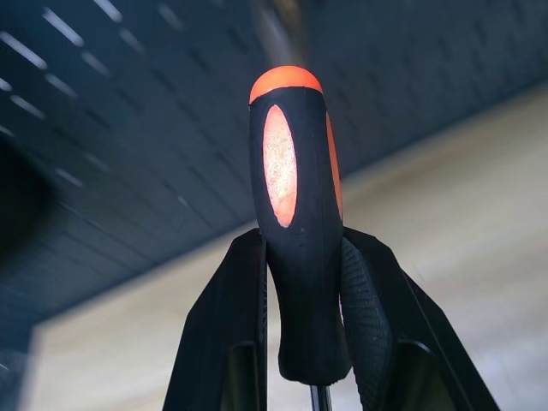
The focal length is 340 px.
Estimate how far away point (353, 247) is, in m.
0.08
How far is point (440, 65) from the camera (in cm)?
25.8
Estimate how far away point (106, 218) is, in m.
0.30
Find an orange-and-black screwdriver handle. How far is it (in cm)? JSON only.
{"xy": [295, 184], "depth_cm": 8.6}
